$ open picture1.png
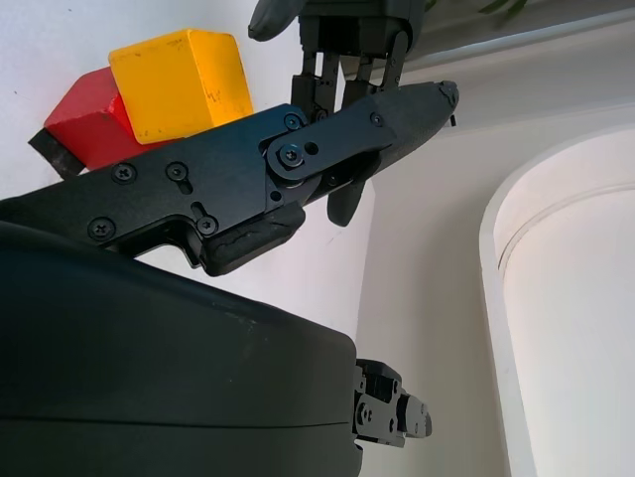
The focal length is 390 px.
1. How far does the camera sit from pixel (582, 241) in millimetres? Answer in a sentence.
The camera depth at pixel (582, 241) is 725mm.
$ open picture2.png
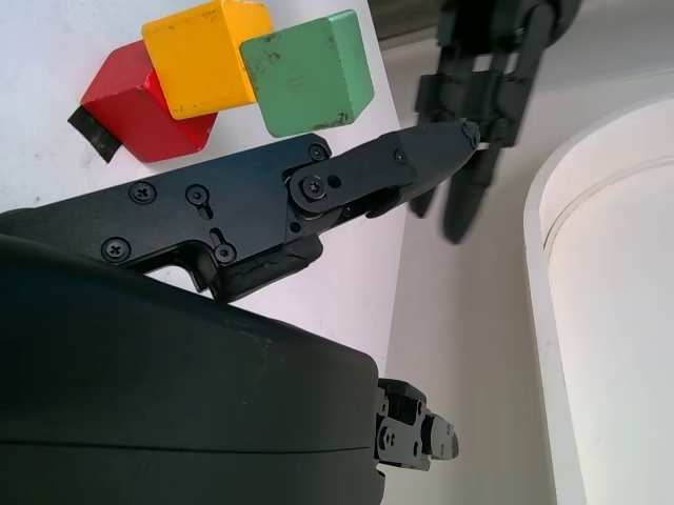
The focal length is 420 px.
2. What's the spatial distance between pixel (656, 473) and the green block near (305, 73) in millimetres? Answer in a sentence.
The estimated distance from the green block near (305, 73) to pixel (656, 473) is 620mm.
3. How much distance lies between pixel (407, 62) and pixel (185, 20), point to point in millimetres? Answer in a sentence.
Pixel (407, 62) and pixel (185, 20) are 1362mm apart.
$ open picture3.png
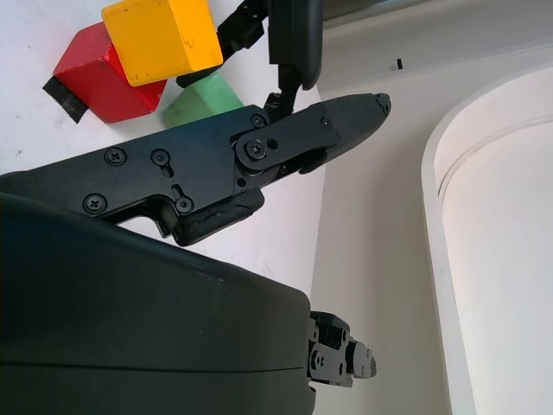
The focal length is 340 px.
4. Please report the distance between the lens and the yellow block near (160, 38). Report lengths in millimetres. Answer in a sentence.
The distance between the camera and the yellow block near (160, 38) comes out to 205mm.
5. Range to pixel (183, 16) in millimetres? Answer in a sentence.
From the lens, pixel (183, 16) is about 203mm away.
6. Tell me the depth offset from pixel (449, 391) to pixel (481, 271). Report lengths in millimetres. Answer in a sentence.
Along the viewing axis, pixel (481, 271) lies beyond pixel (449, 391) by 194mm.
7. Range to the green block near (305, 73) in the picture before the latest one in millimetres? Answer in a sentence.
From the lens, the green block near (305, 73) in the picture before the latest one is about 200mm away.
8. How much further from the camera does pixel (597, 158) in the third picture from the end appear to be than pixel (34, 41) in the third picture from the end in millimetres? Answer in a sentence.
Pixel (597, 158) in the third picture from the end is farther from the camera than pixel (34, 41) in the third picture from the end by 556mm.
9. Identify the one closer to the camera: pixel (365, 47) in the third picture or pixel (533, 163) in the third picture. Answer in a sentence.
Checking pixel (365, 47) in the third picture against pixel (533, 163) in the third picture, the one with less depth is pixel (533, 163) in the third picture.
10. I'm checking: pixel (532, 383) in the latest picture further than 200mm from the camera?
Yes.
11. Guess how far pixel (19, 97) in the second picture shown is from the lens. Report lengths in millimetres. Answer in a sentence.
Seen from the camera, pixel (19, 97) in the second picture shown lies at a depth of 198mm.
